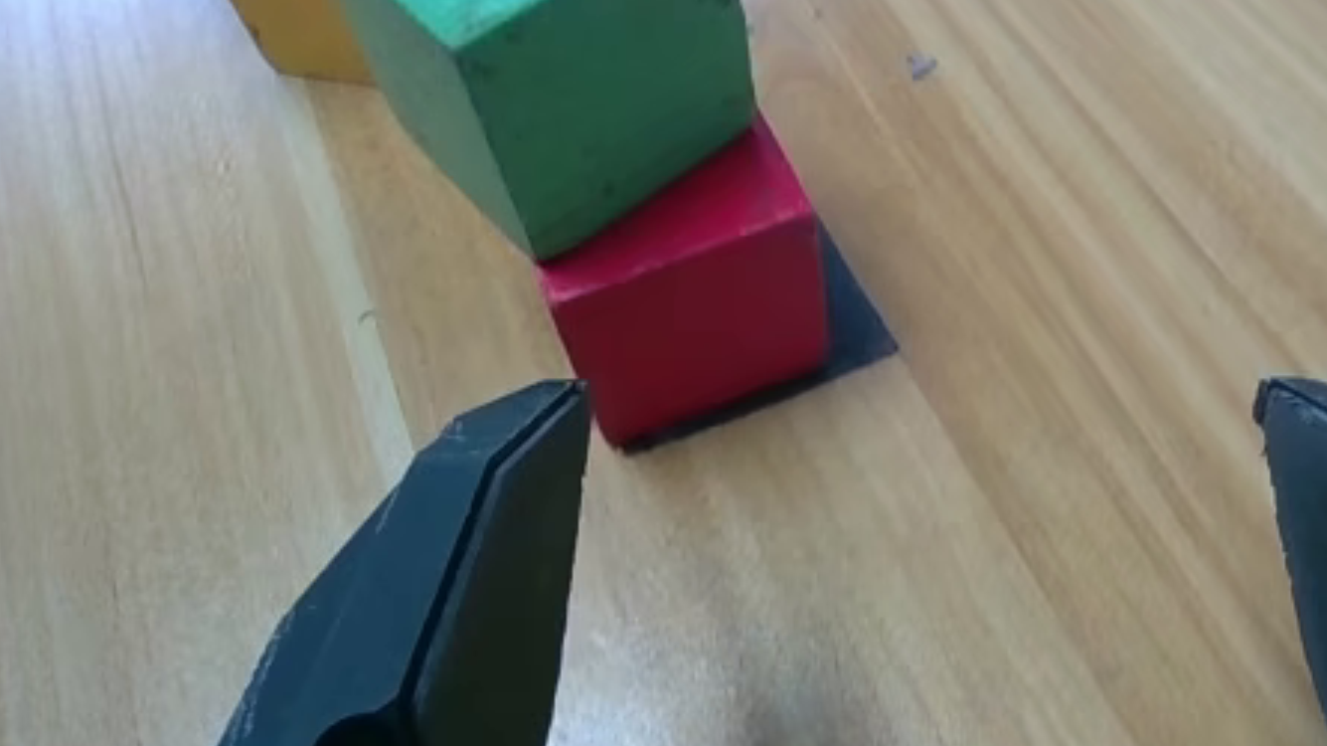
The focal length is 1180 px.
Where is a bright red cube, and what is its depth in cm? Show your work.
Position in the image: (690, 296)
Edge pixels: (568, 356), (821, 229)
Apparent size = sqrt((821 - 568)**2 + (356 - 229)**2) = 283 px
Actual size ~ 4.1 cm
Distance from the camera = focal length * actual size / apparent size = 1180 * 4.1 / 283 = 17.1 cm
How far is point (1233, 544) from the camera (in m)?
0.172
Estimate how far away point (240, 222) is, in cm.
22.7
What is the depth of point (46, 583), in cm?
18.5
